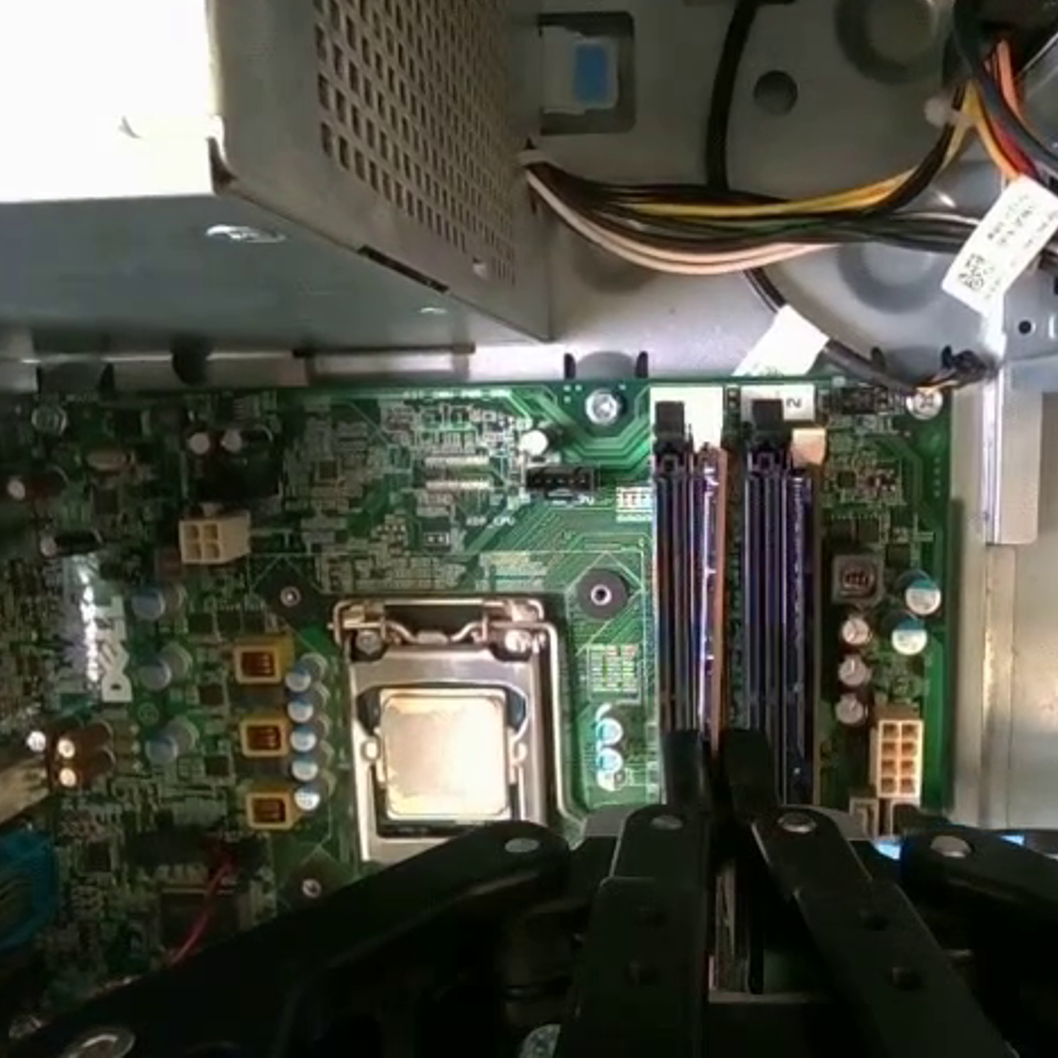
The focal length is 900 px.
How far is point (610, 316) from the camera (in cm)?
21.1
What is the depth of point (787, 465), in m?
0.192
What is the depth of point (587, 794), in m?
0.217
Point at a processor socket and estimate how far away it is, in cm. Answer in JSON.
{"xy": [449, 673], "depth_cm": 21.0}
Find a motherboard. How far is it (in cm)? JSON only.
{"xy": [259, 644], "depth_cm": 20.9}
